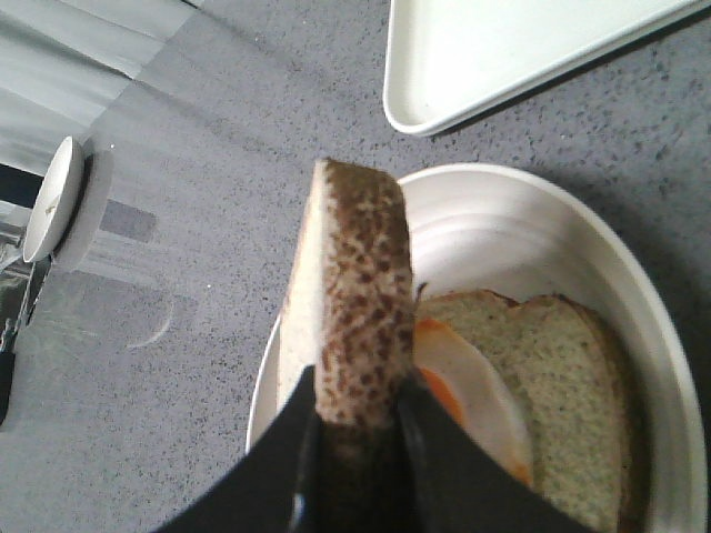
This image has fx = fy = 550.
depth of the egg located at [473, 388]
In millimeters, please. About 165 millimeters.
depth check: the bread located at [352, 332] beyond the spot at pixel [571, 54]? no
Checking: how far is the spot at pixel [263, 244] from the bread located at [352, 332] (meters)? Estimated: 0.255 meters.
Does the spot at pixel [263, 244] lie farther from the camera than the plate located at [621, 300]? yes
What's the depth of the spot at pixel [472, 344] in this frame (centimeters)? 17.3 centimeters from the camera.
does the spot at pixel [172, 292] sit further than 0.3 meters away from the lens yes
